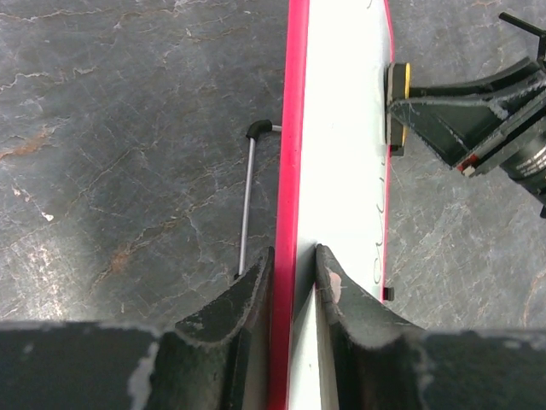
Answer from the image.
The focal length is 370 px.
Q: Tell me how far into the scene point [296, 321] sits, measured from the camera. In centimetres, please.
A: I'd say 12 cm.
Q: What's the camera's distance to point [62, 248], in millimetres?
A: 272 mm or so.
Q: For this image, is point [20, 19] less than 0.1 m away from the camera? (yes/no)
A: no
